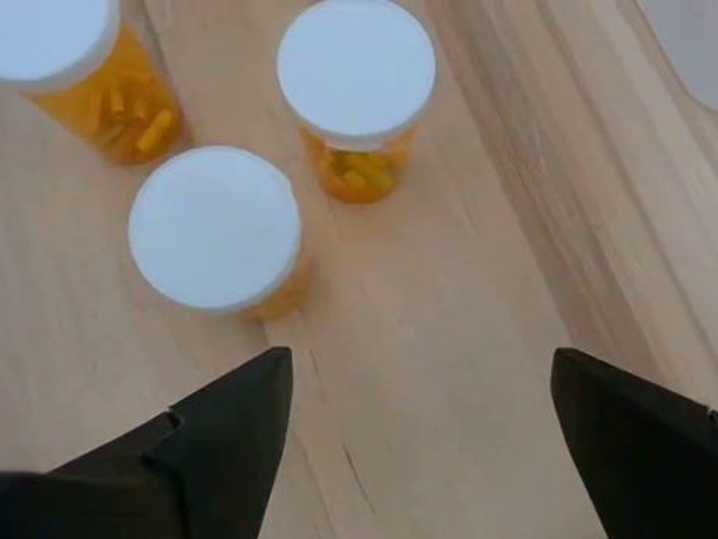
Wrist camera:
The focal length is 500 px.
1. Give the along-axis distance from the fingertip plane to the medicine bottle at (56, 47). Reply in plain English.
6.1cm in the pointing direction.
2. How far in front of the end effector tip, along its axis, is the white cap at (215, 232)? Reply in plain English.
Around 3.3cm to go.
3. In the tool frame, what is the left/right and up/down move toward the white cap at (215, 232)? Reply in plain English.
It's 5.5cm left and 2.1cm up.
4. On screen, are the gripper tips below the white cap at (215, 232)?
Yes.
